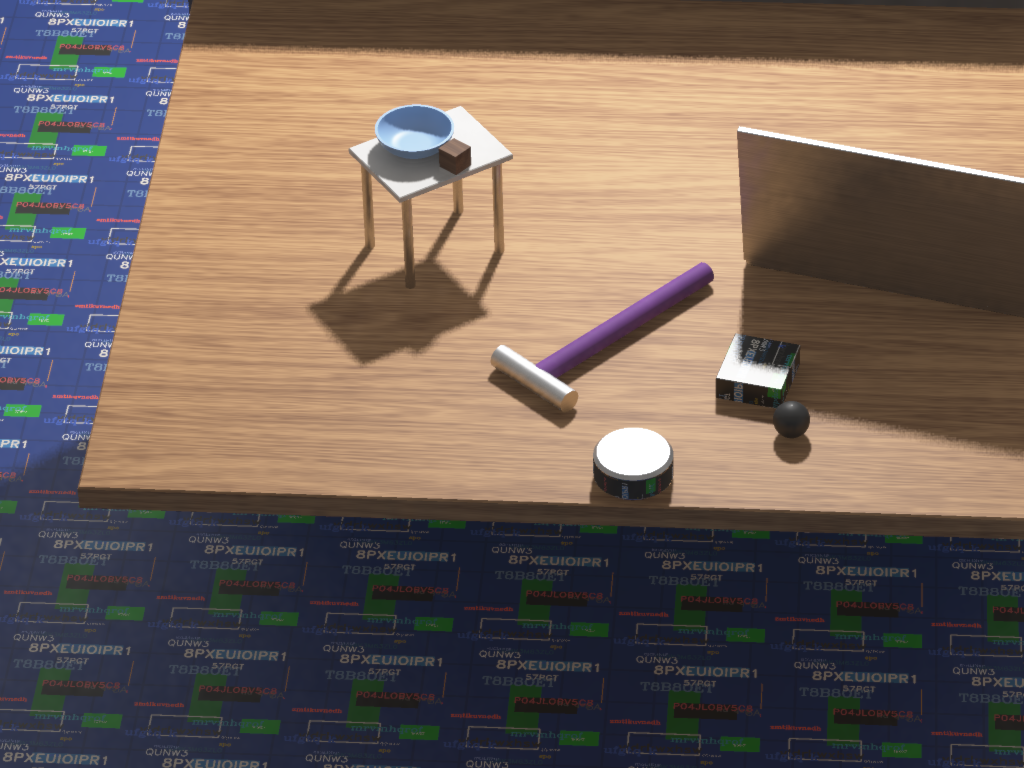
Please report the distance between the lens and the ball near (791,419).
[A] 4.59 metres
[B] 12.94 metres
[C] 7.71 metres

[A] 4.59 metres

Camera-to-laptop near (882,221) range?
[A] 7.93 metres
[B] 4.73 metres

[B] 4.73 metres

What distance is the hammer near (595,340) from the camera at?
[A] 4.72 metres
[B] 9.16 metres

[A] 4.72 metres

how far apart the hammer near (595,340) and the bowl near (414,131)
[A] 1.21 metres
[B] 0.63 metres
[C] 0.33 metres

[C] 0.33 metres

